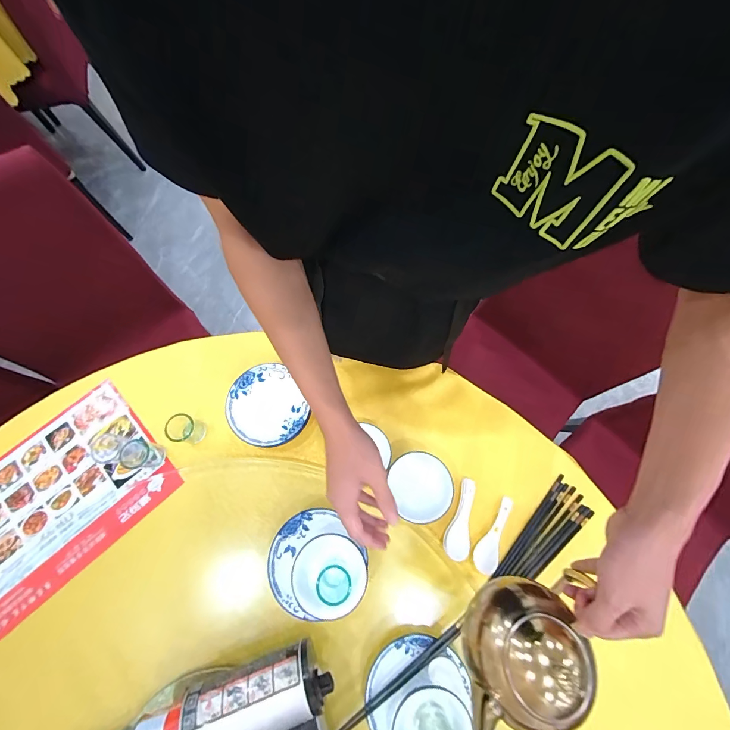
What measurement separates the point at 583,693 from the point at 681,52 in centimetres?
53.9

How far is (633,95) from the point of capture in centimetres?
24.6

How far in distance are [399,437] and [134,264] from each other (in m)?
0.95

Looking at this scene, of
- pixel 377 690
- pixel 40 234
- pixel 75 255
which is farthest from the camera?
pixel 75 255

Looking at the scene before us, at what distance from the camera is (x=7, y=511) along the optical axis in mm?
628

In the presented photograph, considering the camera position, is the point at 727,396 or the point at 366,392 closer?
the point at 727,396

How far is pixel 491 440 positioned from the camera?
2.262ft

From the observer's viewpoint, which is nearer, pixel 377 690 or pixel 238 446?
pixel 377 690

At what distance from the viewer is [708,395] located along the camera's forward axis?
30.2cm

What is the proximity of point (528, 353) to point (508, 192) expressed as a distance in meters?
0.90

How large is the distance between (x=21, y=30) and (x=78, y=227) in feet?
4.52

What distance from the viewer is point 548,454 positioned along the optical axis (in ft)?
2.18

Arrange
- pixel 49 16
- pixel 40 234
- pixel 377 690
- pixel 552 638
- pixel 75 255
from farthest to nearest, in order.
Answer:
1. pixel 49 16
2. pixel 75 255
3. pixel 40 234
4. pixel 377 690
5. pixel 552 638

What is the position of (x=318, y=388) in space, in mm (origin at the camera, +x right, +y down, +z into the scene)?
(-54, 27, 390)

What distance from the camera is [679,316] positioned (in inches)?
13.04

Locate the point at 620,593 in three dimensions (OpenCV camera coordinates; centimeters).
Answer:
(23.2, 20.7, 30.5)

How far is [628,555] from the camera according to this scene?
31.0 cm

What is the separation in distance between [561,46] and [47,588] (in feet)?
3.33

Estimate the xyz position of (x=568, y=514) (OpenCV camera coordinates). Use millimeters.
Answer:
(382, 281, 631)

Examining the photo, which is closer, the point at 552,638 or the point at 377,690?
the point at 552,638

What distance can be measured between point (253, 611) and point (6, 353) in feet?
2.77

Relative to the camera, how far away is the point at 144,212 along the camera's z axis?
1891 millimetres

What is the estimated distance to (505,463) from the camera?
2.208 feet
